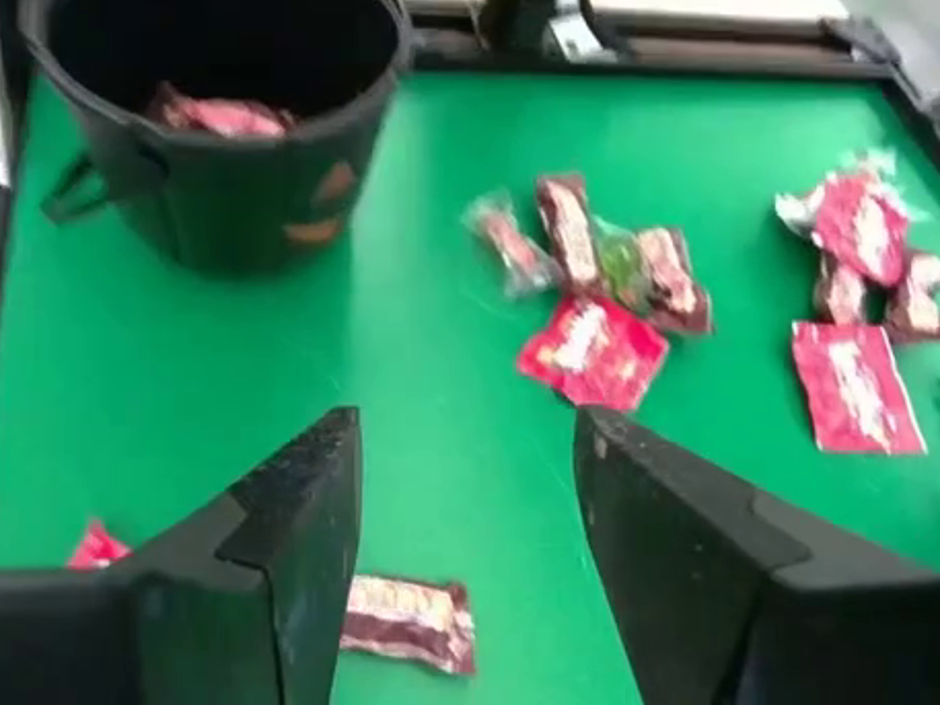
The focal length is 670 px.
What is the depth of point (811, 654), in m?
0.055
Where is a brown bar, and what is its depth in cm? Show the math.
Location: (406, 623)
Endpoints: (407, 658), (414, 580)
Apparent span = √((414 − 407)² + (658 − 580)²) = 78 px
Physical span ≈ 3.3 cm
Depth = focal length × physical span / apparent span = 670 × 3.3 / 78 = 28.3 cm
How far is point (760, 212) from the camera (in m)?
0.500
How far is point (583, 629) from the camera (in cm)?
32.9
